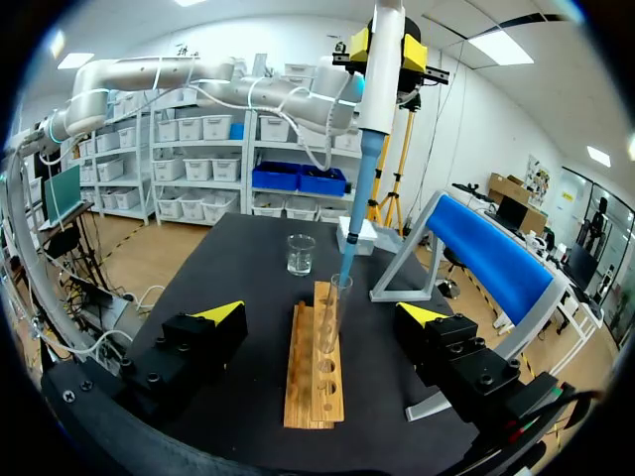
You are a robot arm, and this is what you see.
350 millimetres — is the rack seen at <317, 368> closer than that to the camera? yes
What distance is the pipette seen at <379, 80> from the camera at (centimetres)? approx. 11.0 centimetres
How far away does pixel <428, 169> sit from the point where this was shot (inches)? approx. 92.1 inches
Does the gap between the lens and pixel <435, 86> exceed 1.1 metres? yes
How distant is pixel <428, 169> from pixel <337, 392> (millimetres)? approx. 2715 millimetres
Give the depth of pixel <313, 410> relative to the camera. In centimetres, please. approx. 16.3 centimetres
